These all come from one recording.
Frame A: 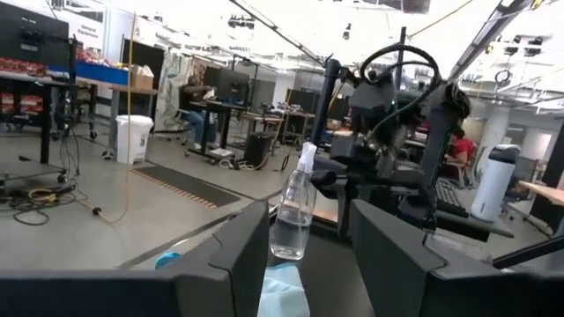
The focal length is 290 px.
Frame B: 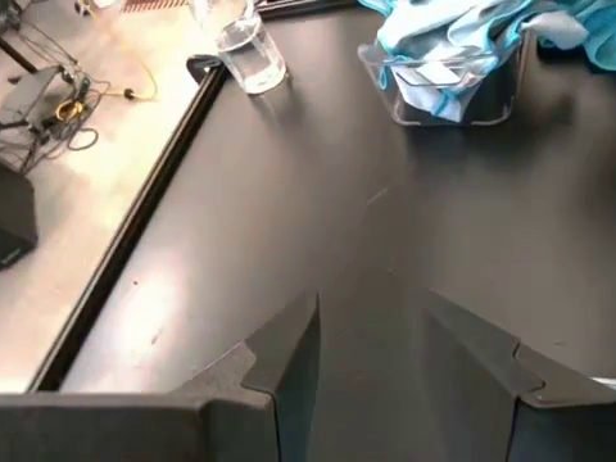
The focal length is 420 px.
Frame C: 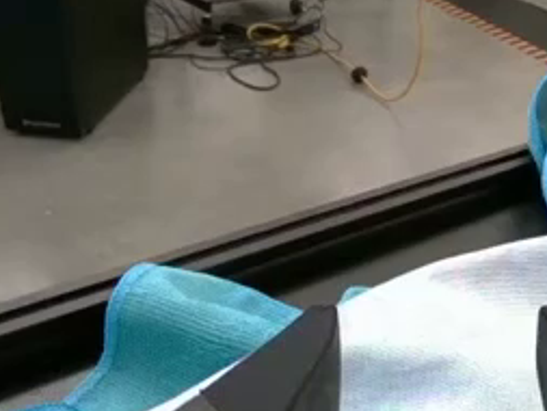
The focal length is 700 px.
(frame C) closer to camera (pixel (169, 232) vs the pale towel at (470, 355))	The pale towel at (470, 355).
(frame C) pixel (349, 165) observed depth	214 centimeters.
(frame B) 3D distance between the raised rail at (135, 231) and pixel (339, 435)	42 centimeters.
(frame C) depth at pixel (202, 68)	279 centimeters.
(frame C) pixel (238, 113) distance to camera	245 centimeters.
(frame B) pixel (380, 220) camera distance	46 centimeters.
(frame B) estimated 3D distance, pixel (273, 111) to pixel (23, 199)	238 centimeters.
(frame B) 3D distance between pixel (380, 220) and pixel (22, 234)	236 centimeters.
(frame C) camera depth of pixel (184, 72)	277 centimeters.
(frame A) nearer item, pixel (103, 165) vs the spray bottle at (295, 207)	The spray bottle at (295, 207).
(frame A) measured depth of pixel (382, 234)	8 centimeters.
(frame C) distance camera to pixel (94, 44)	226 centimeters.
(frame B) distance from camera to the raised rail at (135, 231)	62 centimeters.
